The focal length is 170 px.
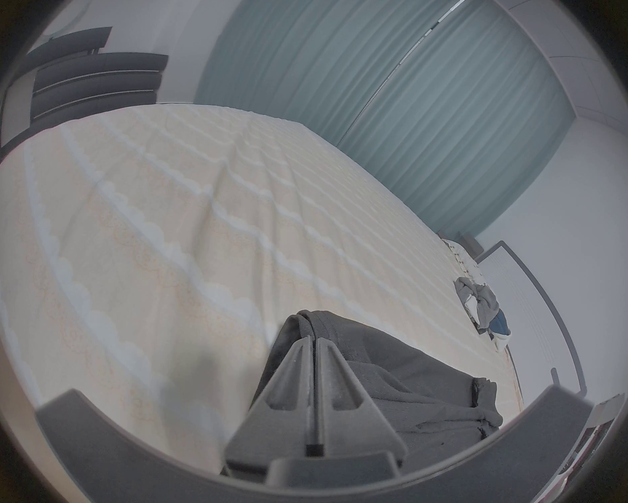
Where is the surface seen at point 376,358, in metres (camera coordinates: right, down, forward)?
(0.062, 0.104, 0.148)

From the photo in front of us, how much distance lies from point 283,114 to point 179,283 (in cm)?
170.2

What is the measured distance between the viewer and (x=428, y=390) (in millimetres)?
156

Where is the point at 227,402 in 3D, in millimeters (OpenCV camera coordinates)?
(-51, 90, 76)

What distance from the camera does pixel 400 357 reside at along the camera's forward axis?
6.38 inches

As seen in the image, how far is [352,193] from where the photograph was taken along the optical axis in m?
0.492

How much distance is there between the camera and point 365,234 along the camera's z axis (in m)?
0.352

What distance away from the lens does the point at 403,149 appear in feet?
4.056

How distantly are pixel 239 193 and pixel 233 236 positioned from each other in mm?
78

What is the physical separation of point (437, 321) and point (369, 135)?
1.468m

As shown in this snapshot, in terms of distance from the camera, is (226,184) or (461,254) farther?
(461,254)

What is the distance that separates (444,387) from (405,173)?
62.61 inches

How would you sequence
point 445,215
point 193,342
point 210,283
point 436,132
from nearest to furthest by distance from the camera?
point 193,342 < point 210,283 < point 436,132 < point 445,215

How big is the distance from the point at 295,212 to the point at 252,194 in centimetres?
6.5

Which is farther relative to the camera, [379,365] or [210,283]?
[379,365]

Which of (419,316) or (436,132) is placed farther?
(436,132)

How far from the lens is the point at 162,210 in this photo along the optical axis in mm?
128

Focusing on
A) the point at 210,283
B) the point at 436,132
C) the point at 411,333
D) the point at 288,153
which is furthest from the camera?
the point at 436,132

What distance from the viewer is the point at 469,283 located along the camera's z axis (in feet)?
1.852

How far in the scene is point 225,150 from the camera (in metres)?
0.256

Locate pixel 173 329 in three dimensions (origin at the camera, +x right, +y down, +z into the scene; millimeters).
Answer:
(-88, 49, 85)

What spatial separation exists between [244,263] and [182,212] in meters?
0.081

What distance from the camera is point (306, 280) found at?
181mm
